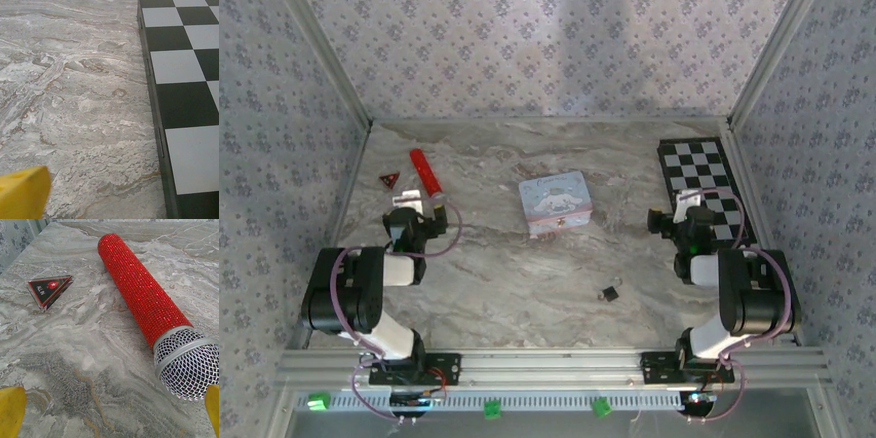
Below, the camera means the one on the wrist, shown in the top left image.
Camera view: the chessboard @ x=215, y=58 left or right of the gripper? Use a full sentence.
With respect to the fingers, the chessboard @ x=215, y=58 is located on the right.

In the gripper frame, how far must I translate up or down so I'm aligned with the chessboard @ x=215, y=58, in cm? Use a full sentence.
Viewed through the wrist-mounted camera, the chessboard @ x=215, y=58 is displaced vertically from the gripper's boresight by 3.6 centimetres up.

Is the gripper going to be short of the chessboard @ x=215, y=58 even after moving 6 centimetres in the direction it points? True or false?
True.

